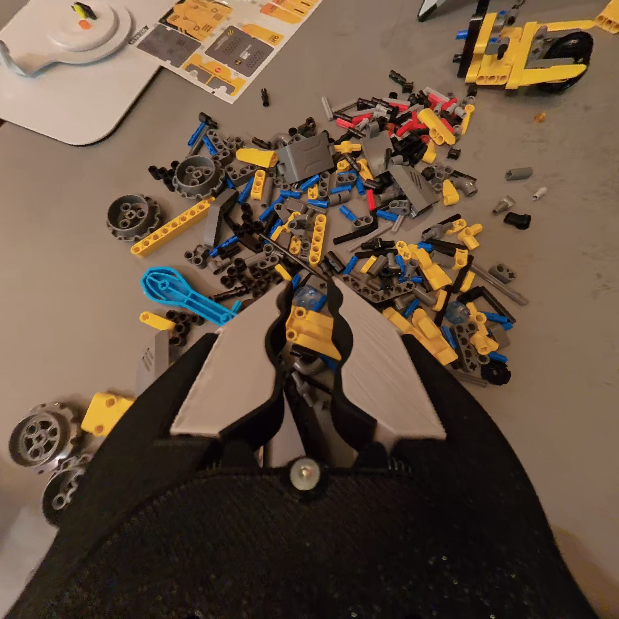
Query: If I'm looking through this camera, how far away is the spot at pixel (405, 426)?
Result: About 65mm
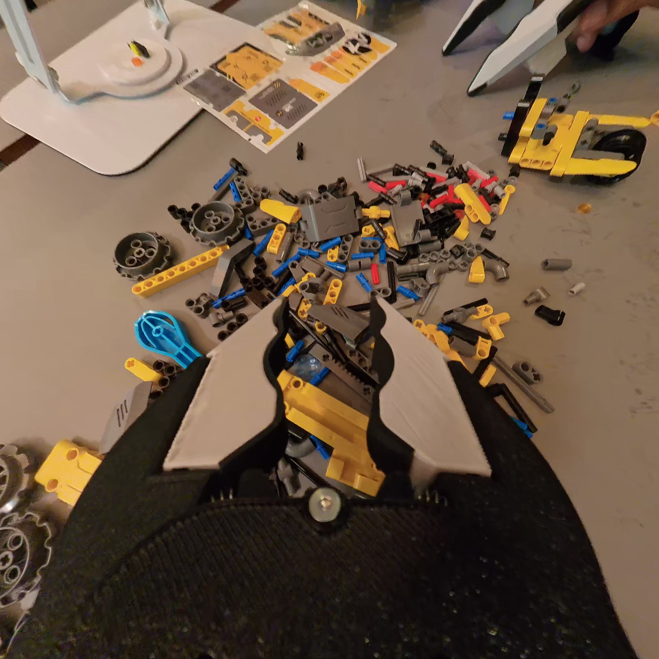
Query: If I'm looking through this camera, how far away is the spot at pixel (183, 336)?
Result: About 173mm
